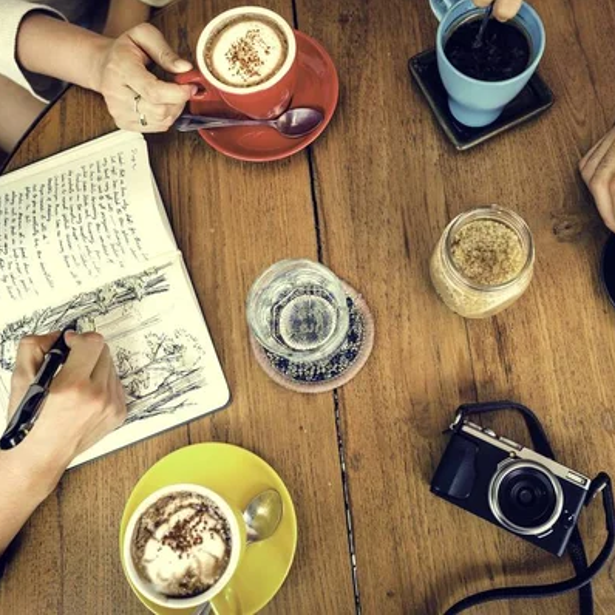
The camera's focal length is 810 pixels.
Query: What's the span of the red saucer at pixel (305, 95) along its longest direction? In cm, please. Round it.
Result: 12 cm.
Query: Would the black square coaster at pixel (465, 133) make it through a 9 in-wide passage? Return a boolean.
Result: True
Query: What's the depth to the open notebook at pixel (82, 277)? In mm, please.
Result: 681 mm.
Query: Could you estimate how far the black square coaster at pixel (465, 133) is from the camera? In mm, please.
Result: 693 mm.
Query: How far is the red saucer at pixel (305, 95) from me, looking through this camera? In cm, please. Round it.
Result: 72 cm.
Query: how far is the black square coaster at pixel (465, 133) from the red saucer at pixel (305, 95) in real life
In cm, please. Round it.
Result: 15 cm.
